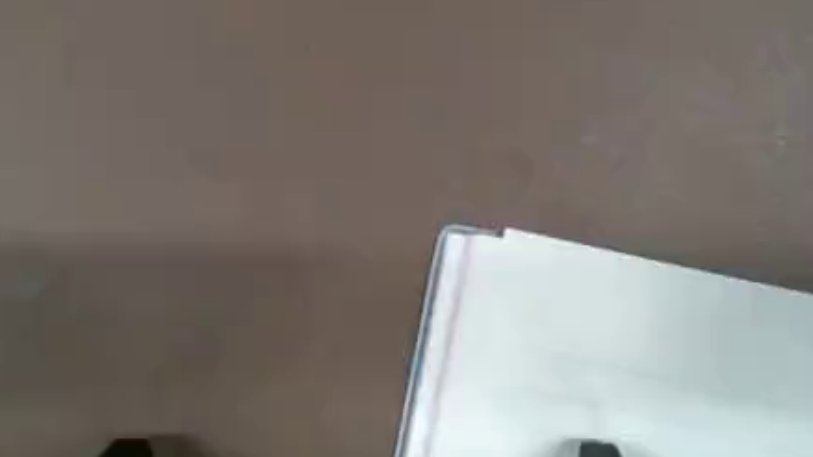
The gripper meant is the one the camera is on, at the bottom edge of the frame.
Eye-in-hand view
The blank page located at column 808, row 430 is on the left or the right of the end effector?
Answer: Right.
